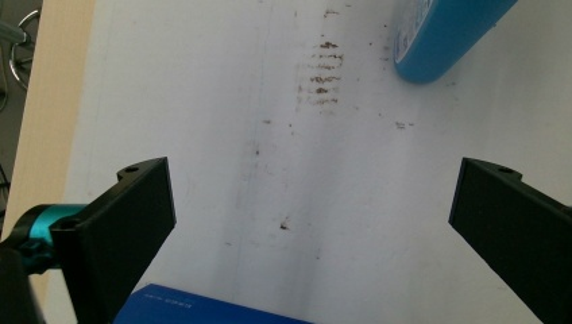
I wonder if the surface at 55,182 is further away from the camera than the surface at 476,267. Yes.
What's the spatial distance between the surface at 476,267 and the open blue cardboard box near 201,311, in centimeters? About 24.7 cm.
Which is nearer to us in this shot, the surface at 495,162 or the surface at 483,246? The surface at 483,246.
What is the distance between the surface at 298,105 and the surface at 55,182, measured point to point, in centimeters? About 28.8 cm.
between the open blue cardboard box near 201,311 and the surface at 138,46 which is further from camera The surface at 138,46.
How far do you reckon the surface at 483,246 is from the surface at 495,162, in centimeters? About 21.5 cm.
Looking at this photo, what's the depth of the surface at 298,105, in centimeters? About 28.7 cm.
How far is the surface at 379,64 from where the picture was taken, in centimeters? About 27.7 cm.
